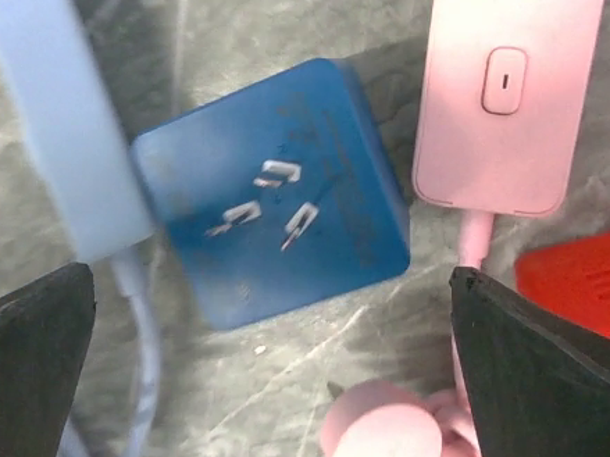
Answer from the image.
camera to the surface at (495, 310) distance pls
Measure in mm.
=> 116 mm
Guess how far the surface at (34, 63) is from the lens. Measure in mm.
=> 178 mm
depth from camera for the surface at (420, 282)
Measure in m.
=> 0.218 m
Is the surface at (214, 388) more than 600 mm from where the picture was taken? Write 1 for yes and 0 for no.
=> 0
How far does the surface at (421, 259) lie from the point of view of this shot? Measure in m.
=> 0.215 m
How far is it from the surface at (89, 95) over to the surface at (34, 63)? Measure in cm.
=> 1.9 cm
